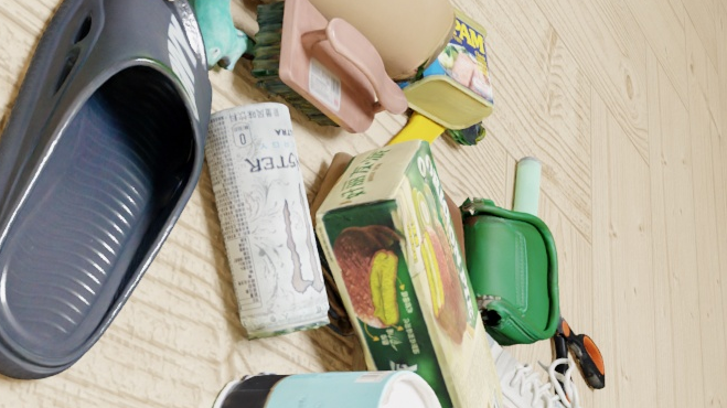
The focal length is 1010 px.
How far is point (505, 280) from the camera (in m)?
0.923
